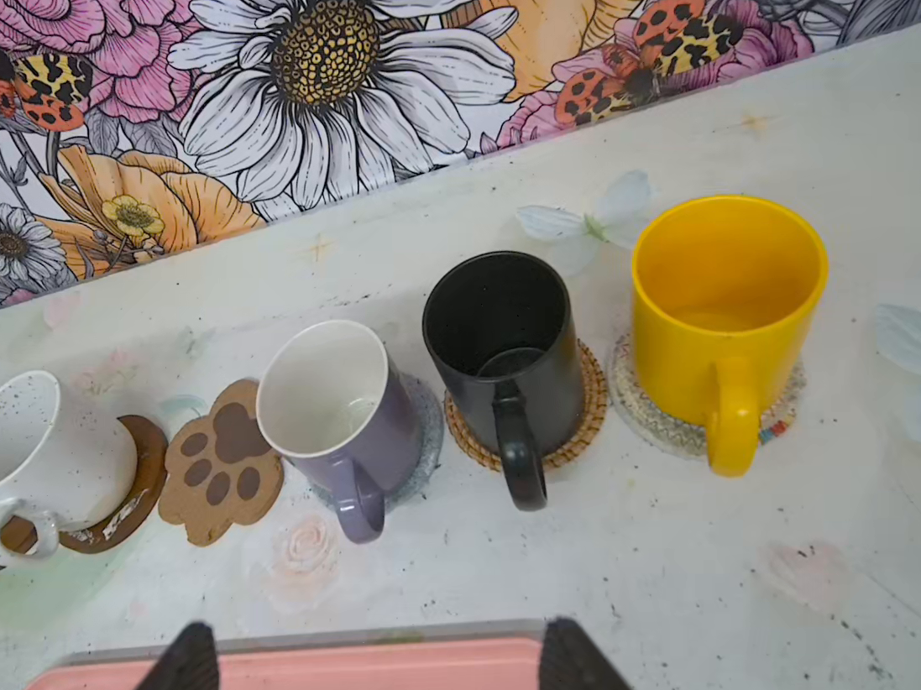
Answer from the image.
the speckled white mug ahead of fingertips along the tool axis ... 25.0 cm
the paw-print coaster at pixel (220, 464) left-right relation to gripper ... left
the speckled white mug lateral position vs fingertips ... left: 21.7 cm
gripper advance needed to reach the paw-print coaster ... 29.0 cm
